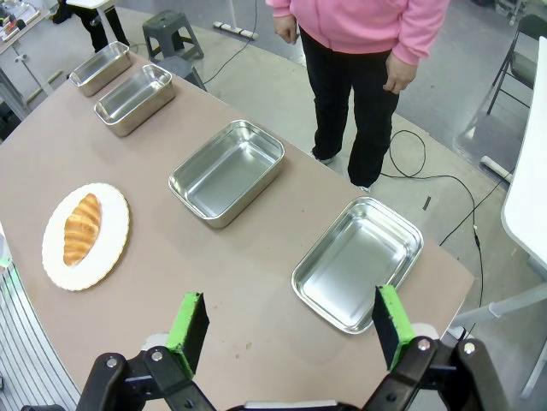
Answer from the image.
Q1. Quick sanity check: the spot at pixel <299, 62> more than 500 cm out from the camera?
A1. No.

Q2. Range to the spot at pixel <306, 388>?
A2. 39.1 cm.

Q3. Give an estimate of the distance between the spot at pixel <299, 62> and the spot at pixel <287, 28>.
A3. 137.4 cm.

Q4. How much depth separates the spot at pixel <287, 28> from the spot at pixel <315, 126>?
A4. 96.4 cm.

Q5. For this image, determine the depth of the spot at pixel <460, 210>.
A5. 145.1 cm.

Q6. Could you tell me how far apart the spot at pixel <315, 126> and the spot at pixel <461, 353> really are?
A6. 180.5 cm.

Q7. What distance is the spot at pixel <461, 353> from the camera at?
A7. 8.0 cm.

Q8. i need the depth for the spot at pixel <220, 261>
A8. 49.0 cm.

